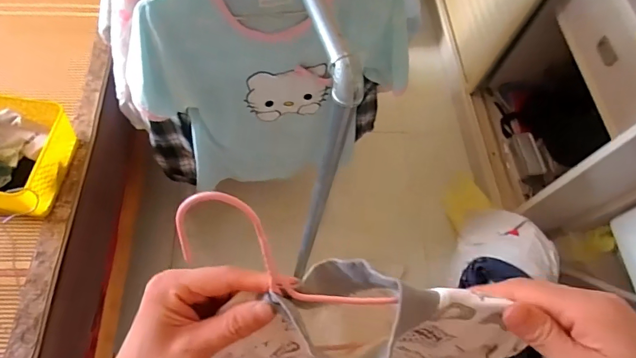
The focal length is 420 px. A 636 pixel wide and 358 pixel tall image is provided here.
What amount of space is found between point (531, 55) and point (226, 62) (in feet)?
3.405

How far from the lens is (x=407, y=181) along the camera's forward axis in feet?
5.112

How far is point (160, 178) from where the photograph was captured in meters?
1.236

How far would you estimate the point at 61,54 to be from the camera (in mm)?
1187

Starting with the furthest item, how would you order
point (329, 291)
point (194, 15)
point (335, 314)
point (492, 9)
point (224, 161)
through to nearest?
point (492, 9), point (224, 161), point (194, 15), point (335, 314), point (329, 291)

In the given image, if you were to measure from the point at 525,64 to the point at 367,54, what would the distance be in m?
0.864

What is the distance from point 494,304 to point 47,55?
133.9 cm

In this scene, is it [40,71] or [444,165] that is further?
[444,165]

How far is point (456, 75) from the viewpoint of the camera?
4.936 ft

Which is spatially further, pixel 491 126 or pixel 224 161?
pixel 491 126

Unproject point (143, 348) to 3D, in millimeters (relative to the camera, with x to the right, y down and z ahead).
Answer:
(-105, 102, 249)

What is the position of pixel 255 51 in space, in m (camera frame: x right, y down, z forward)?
(-0.112, -0.229, 0.733)

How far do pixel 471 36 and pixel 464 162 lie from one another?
42.8 centimetres

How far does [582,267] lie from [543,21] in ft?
2.384

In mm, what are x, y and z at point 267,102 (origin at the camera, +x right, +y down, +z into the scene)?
(-106, -160, 856)

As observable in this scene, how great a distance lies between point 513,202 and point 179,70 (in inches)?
42.14

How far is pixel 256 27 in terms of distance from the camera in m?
0.686

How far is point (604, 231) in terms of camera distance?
1268 mm

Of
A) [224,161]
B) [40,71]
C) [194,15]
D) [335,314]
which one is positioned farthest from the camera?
[40,71]

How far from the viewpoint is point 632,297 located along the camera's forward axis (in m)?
1.085

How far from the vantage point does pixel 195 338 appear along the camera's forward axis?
0.249 m

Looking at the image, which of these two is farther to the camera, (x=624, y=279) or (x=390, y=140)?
(x=390, y=140)

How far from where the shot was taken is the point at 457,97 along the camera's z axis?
149.1 centimetres
